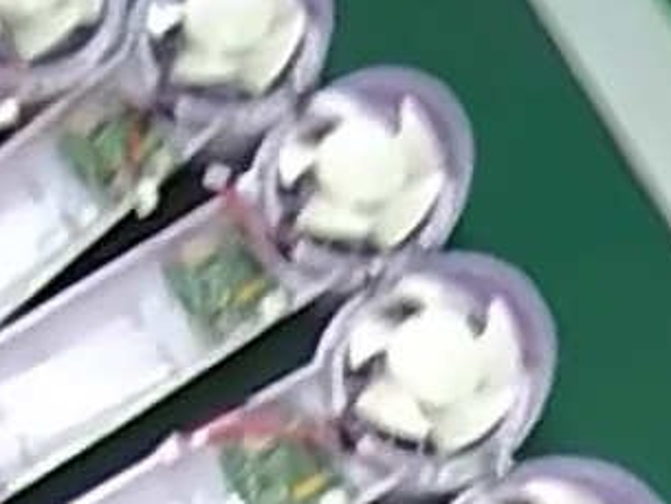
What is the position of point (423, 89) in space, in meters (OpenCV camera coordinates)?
(0.027, -0.049, 0.447)

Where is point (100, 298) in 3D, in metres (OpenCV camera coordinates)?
(-0.069, 0.014, 0.432)

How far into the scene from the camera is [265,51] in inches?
17.66

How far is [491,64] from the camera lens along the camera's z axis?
0.773 m

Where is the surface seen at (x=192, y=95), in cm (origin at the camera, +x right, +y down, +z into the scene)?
(-4.4, -4.8, 45.6)

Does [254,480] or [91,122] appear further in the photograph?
[91,122]

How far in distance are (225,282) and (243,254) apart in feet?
0.033

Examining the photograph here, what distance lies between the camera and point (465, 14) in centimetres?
73.5

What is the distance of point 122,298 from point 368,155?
0.085m

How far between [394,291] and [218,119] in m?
0.080

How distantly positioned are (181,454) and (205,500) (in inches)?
0.73

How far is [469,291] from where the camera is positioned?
43.1 cm

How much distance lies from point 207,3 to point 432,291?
0.114m

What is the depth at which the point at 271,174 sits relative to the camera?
1.467 feet

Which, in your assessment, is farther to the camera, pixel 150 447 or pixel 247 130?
pixel 247 130

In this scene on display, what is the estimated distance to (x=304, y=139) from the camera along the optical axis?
448mm

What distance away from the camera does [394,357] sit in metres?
0.418

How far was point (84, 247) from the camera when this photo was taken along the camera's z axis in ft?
1.448

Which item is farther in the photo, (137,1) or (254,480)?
(137,1)

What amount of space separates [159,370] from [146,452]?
3.1 centimetres

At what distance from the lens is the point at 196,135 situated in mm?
459
